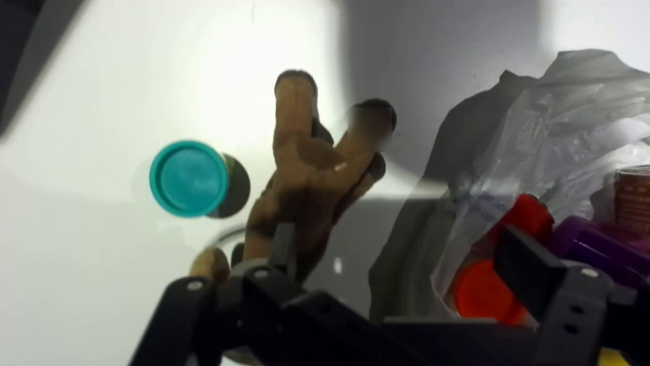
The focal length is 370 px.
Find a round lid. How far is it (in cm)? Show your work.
Location: (188, 173)
Edges: (149, 178), (228, 178)
Apparent size = 228 − 149 = 79 px
Real size ≈ 5.1 cm
Depth = focal length × real size / apparent size = 370 × 5.1 / 79 = 23.9 cm
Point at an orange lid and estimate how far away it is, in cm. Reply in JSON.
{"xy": [484, 298], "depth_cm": 25.7}
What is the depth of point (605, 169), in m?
0.30
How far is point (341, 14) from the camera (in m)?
0.29
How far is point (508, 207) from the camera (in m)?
0.26
